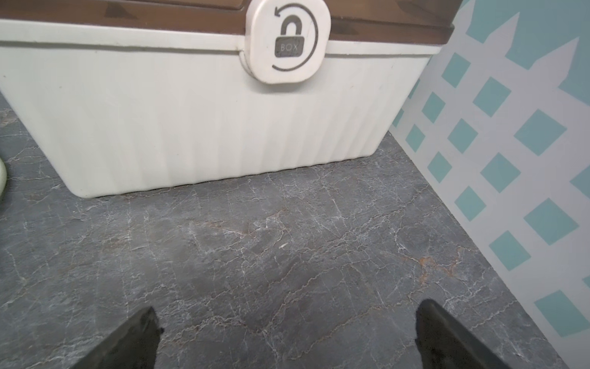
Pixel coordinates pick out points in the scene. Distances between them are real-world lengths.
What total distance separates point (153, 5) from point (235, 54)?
49mm

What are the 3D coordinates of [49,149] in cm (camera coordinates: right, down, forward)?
(-16.5, -2.2, 16.3)

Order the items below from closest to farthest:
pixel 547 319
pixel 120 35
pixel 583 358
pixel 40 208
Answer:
pixel 120 35
pixel 40 208
pixel 583 358
pixel 547 319

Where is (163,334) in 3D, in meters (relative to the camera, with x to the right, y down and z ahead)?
(-0.084, 0.089, 0.159)

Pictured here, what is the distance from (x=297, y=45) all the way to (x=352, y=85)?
0.08m

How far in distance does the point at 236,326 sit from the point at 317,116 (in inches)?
6.52

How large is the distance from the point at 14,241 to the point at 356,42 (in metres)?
0.28

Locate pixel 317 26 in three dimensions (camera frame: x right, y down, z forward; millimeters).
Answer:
(13, -87, 151)

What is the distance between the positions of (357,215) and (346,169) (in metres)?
0.06

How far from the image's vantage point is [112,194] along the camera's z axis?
0.21 m

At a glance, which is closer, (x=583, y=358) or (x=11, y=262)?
(x=11, y=262)

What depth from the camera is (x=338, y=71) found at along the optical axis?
199mm

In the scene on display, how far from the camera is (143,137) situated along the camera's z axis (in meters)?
0.18

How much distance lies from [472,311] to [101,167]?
12.32 inches

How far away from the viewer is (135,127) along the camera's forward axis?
0.567ft

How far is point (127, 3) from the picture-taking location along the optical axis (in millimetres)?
127

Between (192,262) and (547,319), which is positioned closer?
(192,262)

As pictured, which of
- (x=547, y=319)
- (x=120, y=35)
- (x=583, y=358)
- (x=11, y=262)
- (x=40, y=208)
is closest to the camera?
(x=120, y=35)

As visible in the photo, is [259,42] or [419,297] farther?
[419,297]

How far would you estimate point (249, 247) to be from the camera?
0.21 meters

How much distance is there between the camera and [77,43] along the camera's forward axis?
0.415 feet

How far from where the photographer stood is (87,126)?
6.36 inches

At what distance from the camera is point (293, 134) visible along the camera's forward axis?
232mm
